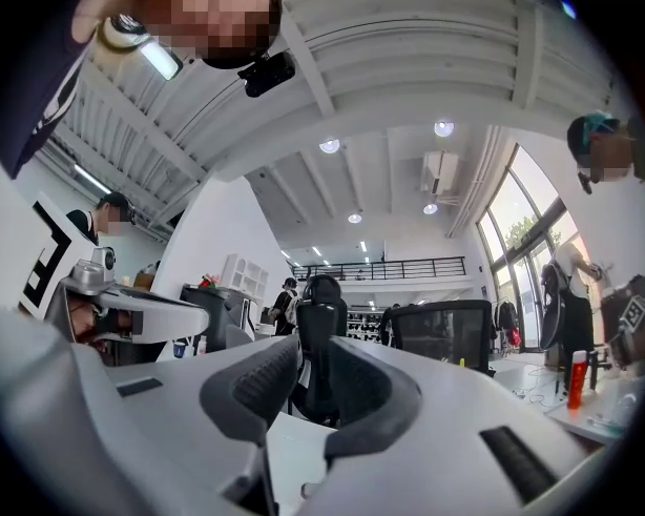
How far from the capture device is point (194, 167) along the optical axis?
157.9 centimetres

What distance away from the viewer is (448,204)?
4.884 m

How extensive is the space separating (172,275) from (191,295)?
0.834ft

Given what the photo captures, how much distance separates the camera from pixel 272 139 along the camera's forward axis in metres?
1.216

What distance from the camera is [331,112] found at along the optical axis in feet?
3.362

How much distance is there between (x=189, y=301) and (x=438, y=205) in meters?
7.116

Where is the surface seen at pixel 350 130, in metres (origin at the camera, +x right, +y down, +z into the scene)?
(0.239, -1.047, 1.105)

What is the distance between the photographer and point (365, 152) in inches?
164.24

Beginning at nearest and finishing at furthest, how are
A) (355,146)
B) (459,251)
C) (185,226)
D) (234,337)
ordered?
1. (234,337)
2. (185,226)
3. (355,146)
4. (459,251)

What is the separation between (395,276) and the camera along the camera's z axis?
212.06 inches

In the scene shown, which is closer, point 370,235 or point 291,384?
point 291,384

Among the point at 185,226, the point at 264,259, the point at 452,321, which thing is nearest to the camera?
the point at 452,321

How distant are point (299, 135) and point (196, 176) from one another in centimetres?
154.5

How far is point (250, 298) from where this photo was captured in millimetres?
1444

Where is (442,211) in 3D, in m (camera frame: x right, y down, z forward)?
(4.653, -1.786, 5.248)

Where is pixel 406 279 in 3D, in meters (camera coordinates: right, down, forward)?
(2.902, 0.721, 5.172)

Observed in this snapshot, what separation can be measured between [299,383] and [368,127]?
186.6cm

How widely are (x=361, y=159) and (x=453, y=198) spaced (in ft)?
10.851

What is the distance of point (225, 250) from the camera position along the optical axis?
96.82 inches

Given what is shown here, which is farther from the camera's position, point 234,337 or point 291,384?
point 234,337

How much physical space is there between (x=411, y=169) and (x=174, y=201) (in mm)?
6150

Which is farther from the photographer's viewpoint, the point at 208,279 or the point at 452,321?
the point at 208,279

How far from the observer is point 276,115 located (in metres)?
1.166
